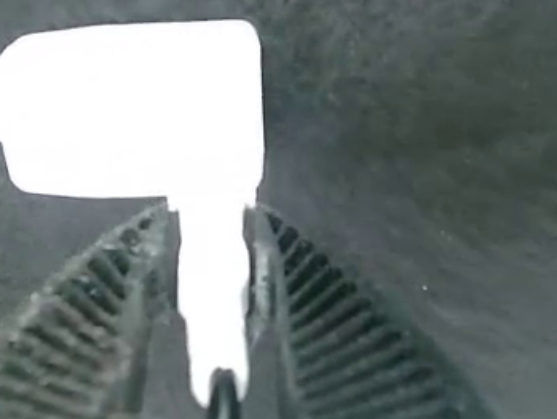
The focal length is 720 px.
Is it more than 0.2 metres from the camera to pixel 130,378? No
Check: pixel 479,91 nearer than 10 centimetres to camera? No
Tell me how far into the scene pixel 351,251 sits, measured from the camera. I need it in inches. 6.5
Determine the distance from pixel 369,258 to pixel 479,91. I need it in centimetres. 4.5
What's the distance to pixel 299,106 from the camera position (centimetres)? 14.6
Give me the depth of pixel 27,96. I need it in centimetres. 13.4
